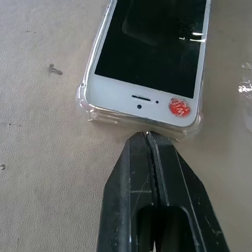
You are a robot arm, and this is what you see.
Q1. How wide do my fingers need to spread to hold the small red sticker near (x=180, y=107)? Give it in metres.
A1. 0.011

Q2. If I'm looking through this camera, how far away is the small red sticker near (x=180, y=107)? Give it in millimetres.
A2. 102

